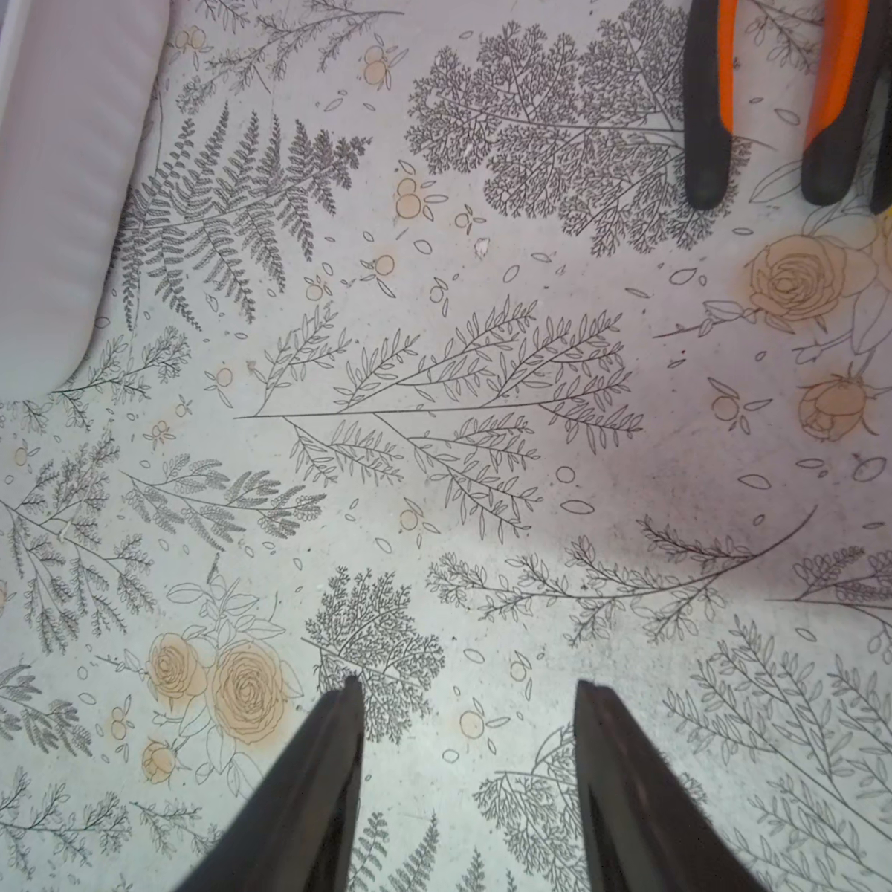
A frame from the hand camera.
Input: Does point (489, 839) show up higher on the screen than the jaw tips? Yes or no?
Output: No.
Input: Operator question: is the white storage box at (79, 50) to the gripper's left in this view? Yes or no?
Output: Yes
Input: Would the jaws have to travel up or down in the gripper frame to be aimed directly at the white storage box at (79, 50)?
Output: The gripper should go up.
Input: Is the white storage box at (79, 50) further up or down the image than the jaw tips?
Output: In the image, the white storage box at (79, 50) appears further up.
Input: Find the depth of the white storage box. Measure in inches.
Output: 8.0in or so.
